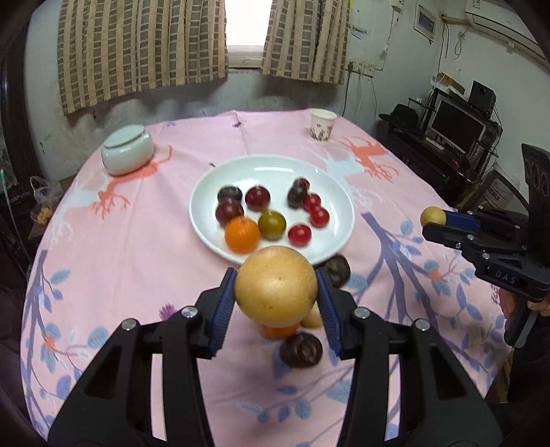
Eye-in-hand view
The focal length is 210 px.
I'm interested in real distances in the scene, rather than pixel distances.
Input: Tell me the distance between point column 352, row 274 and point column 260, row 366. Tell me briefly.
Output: Best guess: 0.173 metres.
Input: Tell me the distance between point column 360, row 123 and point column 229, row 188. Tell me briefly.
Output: Best guess: 1.317 metres.
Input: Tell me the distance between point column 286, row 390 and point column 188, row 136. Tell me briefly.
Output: Best guess: 0.586 metres.
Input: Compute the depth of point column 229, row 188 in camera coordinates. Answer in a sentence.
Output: It's roughly 0.335 metres from the lens.
